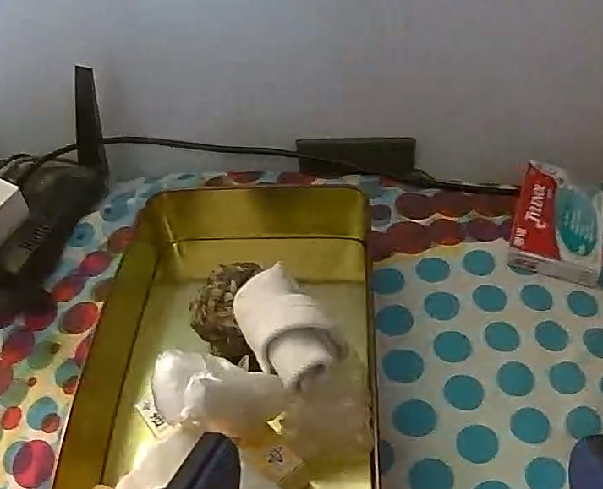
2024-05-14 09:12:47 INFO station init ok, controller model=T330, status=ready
<question>Pixel (203,150) is how far from the camera? No need to be exact.</question>
<answer>45 cm.</answer>
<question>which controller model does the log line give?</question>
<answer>T330</answer>
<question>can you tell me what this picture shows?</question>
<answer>a shiny gold tin holding a rolled white cloth-like item, a brownish textured lump and some white and clear wrapped things sits on a dotted surface, with a black antenna device on the left and a red, white and teal box on the right.</answer>
<question>Between the point at (357,154) and pixel (88,319), what's closest to the camera?</question>
<answer>Pixel (88,319).</answer>
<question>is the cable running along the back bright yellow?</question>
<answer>no, the cable along the back is black.</answer>
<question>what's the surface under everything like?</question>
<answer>it's covered with a white cloth or sheet patterned with colorful dots, many of them teal.</answer>
<question>What's the length of the vector from the point at (357,154) to the point at (289,329)? No need to be exact.</question>
<answer>24 cm.</answer>
<question>From this vantage point, how far off is the point at (289,329)? No need to be exact.</question>
<answer>23 cm.</answer>
